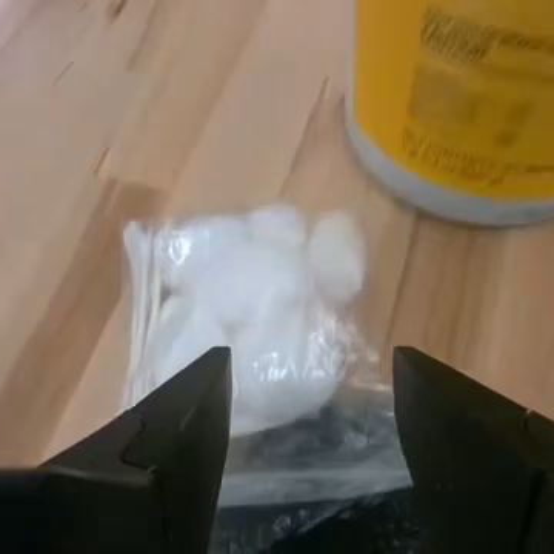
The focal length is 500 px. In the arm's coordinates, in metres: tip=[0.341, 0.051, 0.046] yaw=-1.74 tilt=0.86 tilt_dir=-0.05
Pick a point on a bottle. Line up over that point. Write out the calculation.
Bottle: at (511, 90)
Going straight down, the gripper lands at: (331, 422)
Error right in the picture ≈ 0.052 m
Error up in the picture ≈ 0.068 m
Picture right, in the arm's axes = (cos(yaw), sin(yaw)) = (cos(-1.74), sin(-1.74)) = (-0.168, -0.986)
Picture up, in the arm's axes = (-sin(yaw), cos(yaw)) = (0.986, -0.168)
Move = error right × picture right + error up × picture up = 0.052 × (-0.168, -0.986) + 0.068 × (0.986, -0.168) = (0.058, -0.063) m
New position = tip + move = (0.341, 0.051) + (0.058, -0.063) = (0.399, -0.012) m
Distance to move = √(0.058² + (-0.063)²) = 0.086 m
Lined up to begin with (within 0.02 m)? 0.086 ≥ 0.02, so no
